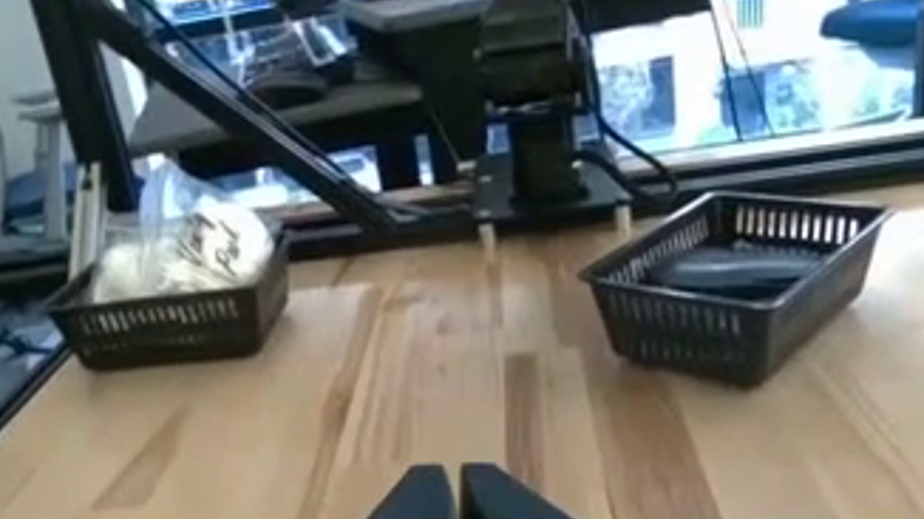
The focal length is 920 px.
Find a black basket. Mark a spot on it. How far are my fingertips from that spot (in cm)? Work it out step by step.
Where the fingertips would meet: pixel (470, 495), depth ≈ 10.9 cm
Black basket: pixel (721, 338), depth ≈ 46.0 cm
Forward = object depth - fingertip depth = 46.0 - 10.9 = 35.1 cm
Right of the fingertips ≈ 16.0 cm
Down from the fingertips ≈ -1.8 cm
Straight-line distance = sqrt(forward^2 + right^2 + down^2) = sqrt(35.1^2 + 16.0^2 + (-1.8)^2) = 38.6 cm
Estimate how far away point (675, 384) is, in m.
0.486
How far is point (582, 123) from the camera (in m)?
0.782
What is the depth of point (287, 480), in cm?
46.2
